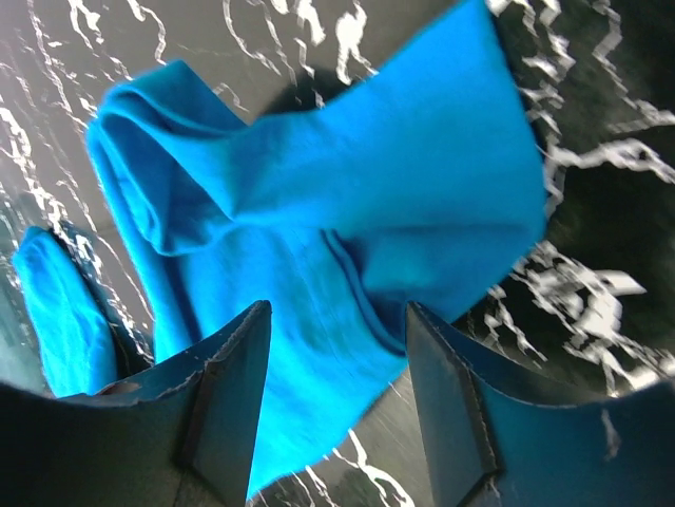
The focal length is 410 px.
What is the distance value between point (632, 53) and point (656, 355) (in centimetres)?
7.5

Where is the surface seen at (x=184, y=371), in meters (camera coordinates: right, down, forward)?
(-0.033, 0.023, 0.085)

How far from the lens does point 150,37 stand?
202 millimetres

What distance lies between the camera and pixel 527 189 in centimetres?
11.3

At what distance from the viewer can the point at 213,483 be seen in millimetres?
84

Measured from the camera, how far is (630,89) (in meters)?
0.094

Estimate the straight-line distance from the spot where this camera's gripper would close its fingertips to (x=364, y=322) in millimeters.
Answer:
11

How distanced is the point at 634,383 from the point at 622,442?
9.1 cm

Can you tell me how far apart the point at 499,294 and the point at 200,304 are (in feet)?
0.399

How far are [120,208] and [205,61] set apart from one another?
77 mm

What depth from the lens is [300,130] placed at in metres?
0.143

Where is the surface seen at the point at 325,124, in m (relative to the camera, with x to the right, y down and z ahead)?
(-0.006, -0.046, 0.141)

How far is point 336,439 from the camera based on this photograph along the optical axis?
180mm

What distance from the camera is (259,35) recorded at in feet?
0.517

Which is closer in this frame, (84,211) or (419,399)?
(419,399)

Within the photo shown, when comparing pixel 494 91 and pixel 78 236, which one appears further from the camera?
pixel 78 236

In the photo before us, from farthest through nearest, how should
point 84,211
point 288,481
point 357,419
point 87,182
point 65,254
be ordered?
point 65,254 → point 84,211 → point 87,182 → point 288,481 → point 357,419

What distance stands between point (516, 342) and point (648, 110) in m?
0.073

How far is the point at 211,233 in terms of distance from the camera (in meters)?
0.164

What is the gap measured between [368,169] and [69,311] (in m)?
0.379

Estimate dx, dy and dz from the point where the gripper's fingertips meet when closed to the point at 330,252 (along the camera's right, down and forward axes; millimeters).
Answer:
(-2, -21, 5)

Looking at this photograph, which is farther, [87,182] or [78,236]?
[78,236]

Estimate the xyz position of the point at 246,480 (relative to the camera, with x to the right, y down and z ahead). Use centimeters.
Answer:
(-2.6, 6.0, 11.1)

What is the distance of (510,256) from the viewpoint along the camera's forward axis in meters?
0.122

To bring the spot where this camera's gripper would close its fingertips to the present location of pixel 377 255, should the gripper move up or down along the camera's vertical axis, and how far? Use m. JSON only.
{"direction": "up", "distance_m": 0.020}

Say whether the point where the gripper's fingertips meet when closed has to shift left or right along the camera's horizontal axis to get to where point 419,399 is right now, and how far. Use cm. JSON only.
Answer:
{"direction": "right", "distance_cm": 2.5}

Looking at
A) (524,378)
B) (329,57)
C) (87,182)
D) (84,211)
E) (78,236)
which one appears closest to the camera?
(524,378)
